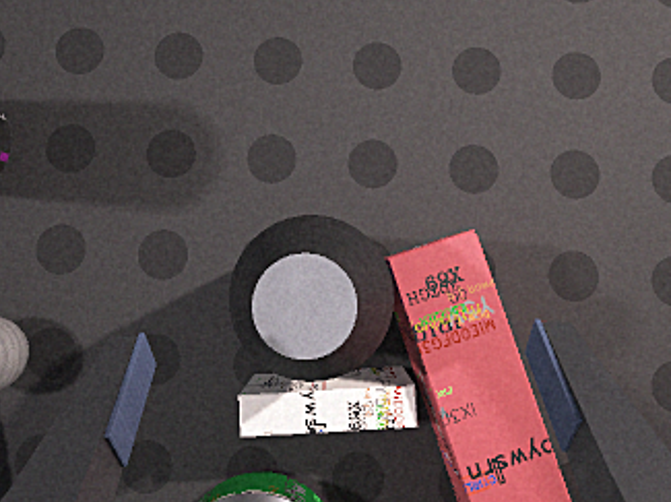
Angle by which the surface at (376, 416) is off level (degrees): 1
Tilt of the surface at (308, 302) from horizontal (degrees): 0
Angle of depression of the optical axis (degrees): 88
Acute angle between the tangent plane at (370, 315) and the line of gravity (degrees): 32
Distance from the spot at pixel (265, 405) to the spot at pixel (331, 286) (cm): 11
